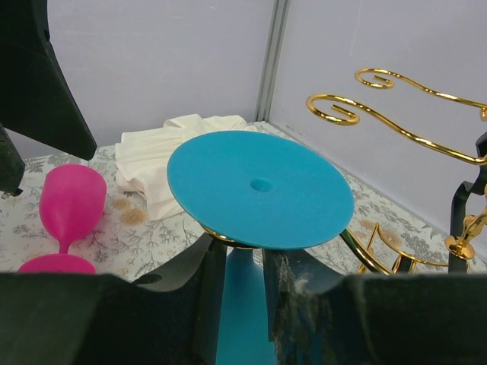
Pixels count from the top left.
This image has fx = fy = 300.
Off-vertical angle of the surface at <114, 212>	90 deg
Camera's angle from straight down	56 deg
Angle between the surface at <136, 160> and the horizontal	10 deg
